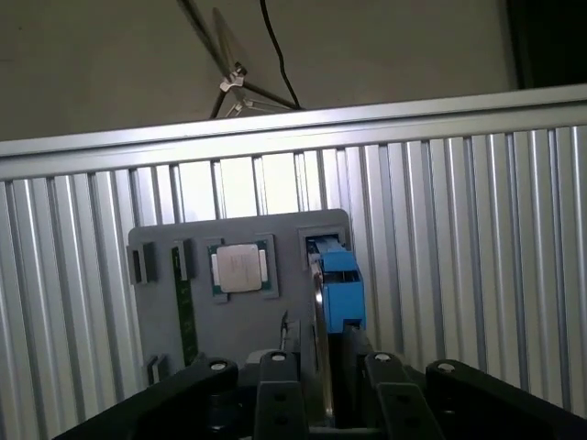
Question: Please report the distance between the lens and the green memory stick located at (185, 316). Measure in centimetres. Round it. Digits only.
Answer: 32

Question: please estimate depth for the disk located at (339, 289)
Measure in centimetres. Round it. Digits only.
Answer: 18

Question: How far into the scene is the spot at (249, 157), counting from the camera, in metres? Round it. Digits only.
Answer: 0.34

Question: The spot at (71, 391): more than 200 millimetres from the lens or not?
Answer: yes

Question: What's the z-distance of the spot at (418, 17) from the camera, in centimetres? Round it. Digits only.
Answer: 110

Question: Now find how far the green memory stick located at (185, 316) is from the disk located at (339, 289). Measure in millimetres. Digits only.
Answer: 190

